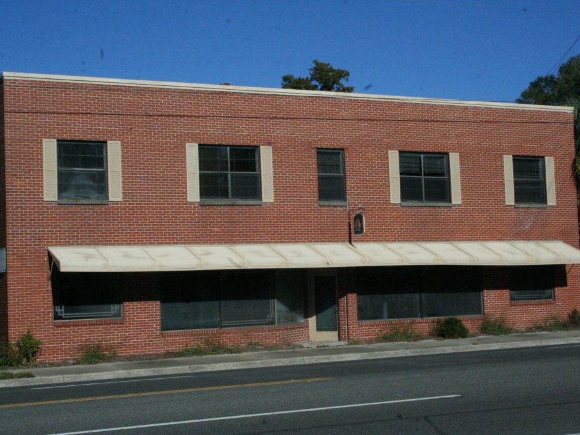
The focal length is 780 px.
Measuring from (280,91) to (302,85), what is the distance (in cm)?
2918

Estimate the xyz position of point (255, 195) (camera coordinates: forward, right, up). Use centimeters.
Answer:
(2166, -96, 62)

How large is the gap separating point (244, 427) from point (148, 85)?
13303 mm

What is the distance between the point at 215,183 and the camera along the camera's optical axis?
21235mm

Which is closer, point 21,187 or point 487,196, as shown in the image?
point 21,187

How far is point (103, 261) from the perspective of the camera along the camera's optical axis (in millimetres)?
18848

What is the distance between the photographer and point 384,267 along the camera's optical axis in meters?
22.9

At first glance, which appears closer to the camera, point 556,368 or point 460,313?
point 556,368

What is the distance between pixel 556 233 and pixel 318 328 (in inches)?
335

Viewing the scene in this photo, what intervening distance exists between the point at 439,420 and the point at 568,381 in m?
4.03

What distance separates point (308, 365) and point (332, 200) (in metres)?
5.99

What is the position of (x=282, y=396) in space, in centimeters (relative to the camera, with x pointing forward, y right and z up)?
(1167, -11, -268)

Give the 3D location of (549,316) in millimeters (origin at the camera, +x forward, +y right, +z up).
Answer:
(24484, 8184, -3137)

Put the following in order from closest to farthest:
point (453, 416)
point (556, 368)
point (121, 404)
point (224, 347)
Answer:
point (453, 416) → point (121, 404) → point (556, 368) → point (224, 347)

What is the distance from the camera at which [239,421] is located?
951 centimetres

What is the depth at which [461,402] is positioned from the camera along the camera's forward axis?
34.5 ft

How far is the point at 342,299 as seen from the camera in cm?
2230

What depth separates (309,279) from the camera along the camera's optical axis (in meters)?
22.4

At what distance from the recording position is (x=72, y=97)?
20.0 meters

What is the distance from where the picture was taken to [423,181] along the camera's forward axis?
23469 mm

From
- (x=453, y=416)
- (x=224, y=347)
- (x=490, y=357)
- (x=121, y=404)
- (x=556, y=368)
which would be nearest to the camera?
(x=453, y=416)

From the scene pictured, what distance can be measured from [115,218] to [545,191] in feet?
44.5

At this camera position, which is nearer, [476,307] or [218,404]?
[218,404]
